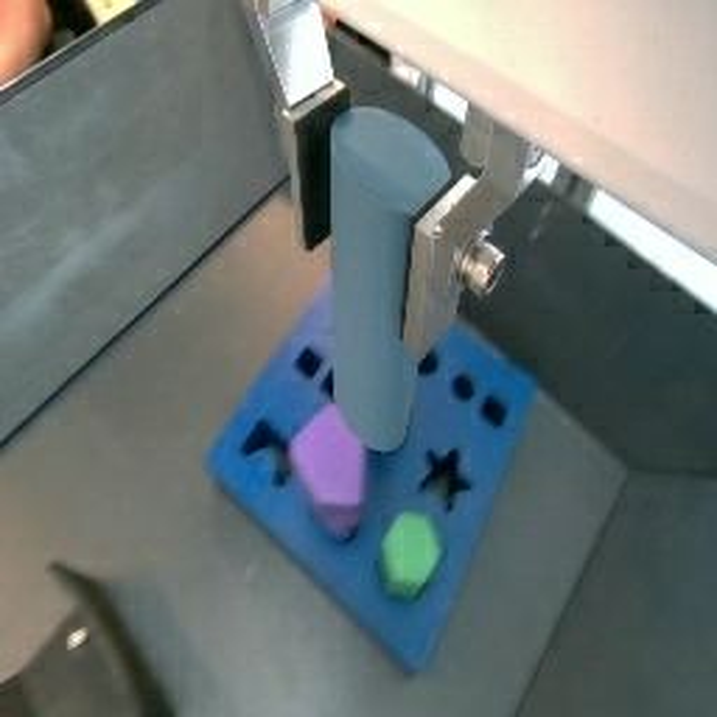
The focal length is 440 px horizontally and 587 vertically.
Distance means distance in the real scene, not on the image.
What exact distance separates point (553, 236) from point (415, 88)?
17.8 cm

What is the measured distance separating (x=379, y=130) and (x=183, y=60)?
501 mm

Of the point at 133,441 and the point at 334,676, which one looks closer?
the point at 334,676

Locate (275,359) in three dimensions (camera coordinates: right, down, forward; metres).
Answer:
(-0.075, 0.001, 0.439)

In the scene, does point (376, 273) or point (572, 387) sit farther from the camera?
point (572, 387)

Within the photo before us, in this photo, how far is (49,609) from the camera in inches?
15.66

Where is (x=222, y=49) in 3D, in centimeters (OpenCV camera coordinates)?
(-16.2, -29.4, 54.8)

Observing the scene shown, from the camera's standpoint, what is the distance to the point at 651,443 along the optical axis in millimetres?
417

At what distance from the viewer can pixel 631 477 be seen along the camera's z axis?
0.436 meters

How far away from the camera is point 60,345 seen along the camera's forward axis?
1.556 feet

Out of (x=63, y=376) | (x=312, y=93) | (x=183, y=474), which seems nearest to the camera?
(x=312, y=93)

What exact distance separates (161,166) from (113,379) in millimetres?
197

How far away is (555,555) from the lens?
0.413 meters

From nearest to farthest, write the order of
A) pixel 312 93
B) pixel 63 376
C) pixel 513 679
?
pixel 312 93 < pixel 513 679 < pixel 63 376

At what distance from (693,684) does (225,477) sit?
374 mm

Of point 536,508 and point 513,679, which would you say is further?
point 536,508

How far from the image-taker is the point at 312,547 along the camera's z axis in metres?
0.370

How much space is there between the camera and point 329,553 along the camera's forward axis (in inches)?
14.49

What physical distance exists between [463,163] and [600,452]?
0.869ft

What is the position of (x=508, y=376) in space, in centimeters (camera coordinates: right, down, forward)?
(15.6, 1.4, 43.0)

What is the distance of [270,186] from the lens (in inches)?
23.20

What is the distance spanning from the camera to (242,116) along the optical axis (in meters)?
0.566

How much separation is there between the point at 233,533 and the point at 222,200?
0.314 metres
